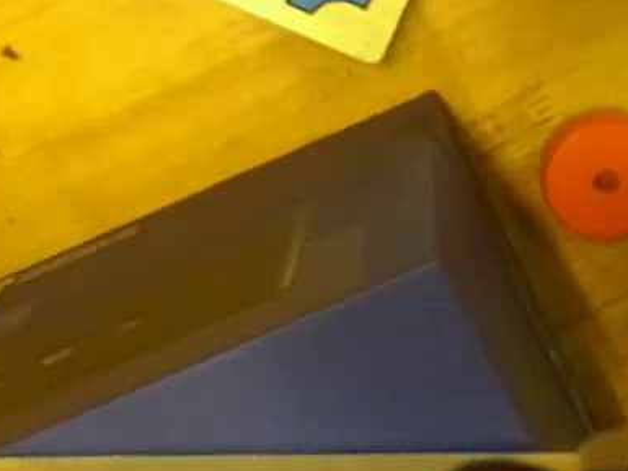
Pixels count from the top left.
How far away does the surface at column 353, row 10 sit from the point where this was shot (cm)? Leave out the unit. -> 31.7
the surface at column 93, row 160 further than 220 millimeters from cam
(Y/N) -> Y
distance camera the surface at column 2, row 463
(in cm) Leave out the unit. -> 24.3
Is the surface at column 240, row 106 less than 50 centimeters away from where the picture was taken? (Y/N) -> Y
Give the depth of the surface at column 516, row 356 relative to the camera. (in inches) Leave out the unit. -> 10.2
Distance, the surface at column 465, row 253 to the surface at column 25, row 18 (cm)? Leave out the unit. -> 14.5
